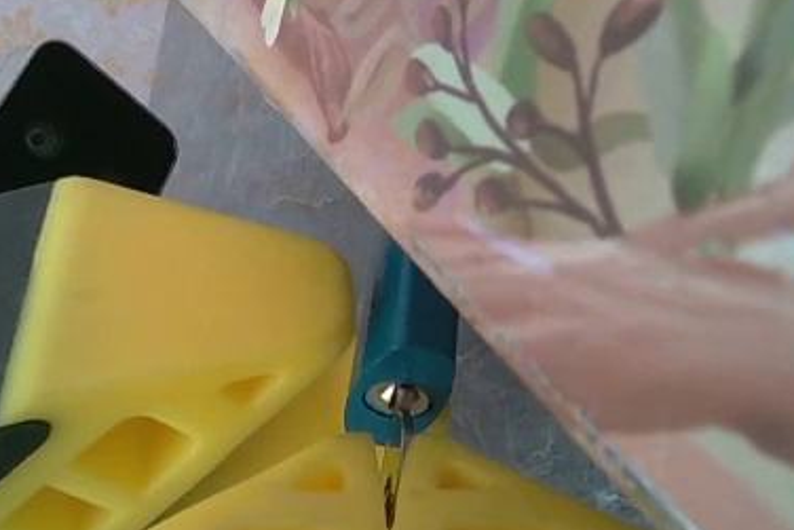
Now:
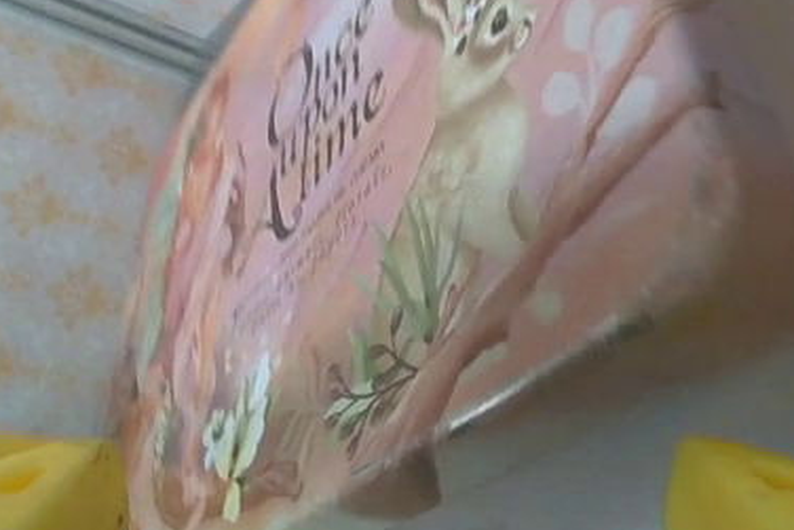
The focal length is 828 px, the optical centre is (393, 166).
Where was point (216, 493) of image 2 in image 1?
moved
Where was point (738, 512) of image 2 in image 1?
on the gripper
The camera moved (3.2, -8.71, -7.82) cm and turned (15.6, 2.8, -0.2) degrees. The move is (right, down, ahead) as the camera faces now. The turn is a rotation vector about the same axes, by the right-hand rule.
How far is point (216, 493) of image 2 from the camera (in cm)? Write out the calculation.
Same point in image 1: it moved, so can't triangulate
Depth by eye ≈ 17.0 cm
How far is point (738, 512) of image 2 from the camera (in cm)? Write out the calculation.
Same point in image 1: it moves with the camera, so can't triangulate
Depth by eye ≈ 7.5 cm
